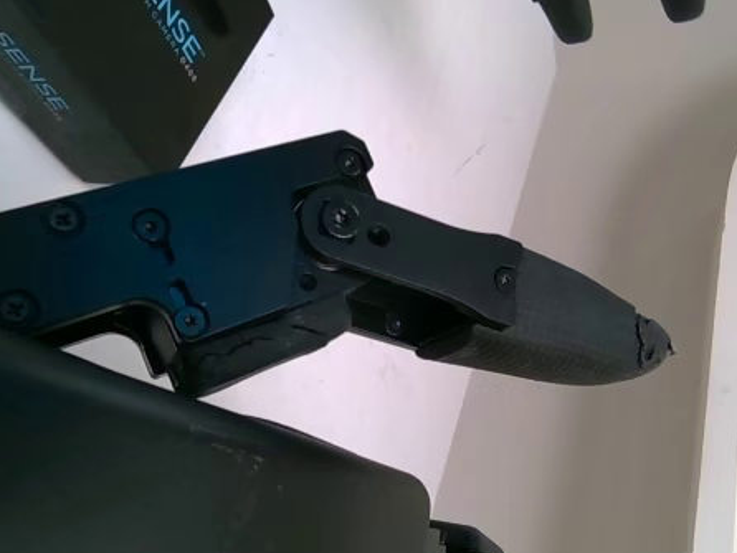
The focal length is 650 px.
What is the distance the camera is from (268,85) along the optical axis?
0.353m

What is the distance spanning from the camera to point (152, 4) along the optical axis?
0.714ft

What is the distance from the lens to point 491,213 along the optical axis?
852 millimetres

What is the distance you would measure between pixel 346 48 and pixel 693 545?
65.5 cm

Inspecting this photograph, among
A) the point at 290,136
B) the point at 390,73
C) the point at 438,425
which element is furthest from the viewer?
the point at 438,425

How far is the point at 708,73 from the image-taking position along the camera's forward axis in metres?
1.081

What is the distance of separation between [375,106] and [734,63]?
2.866 feet

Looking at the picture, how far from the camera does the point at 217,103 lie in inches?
10.13

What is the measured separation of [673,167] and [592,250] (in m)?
0.195

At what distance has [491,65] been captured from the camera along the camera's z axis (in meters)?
0.766

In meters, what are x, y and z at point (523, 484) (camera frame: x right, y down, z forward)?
(0.199, 0.268, 0.815)

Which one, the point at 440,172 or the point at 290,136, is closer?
the point at 290,136

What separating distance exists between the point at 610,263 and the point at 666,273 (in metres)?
0.082

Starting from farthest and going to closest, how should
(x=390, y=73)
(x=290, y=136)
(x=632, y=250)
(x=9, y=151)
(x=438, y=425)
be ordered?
(x=632, y=250) → (x=438, y=425) → (x=390, y=73) → (x=290, y=136) → (x=9, y=151)

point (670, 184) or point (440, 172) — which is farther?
point (670, 184)

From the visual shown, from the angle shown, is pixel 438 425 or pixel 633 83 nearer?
pixel 438 425

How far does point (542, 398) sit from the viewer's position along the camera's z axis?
86.1cm

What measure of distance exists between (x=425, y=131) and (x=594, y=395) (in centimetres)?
47.6

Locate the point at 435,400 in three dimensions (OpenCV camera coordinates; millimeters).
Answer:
(75, 138, 716)

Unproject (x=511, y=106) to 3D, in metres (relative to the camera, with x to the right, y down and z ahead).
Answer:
(0.191, -0.226, 0.877)

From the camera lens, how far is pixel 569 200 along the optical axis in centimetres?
105.7

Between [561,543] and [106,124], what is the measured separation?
767 millimetres

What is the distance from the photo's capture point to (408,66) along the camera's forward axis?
537mm
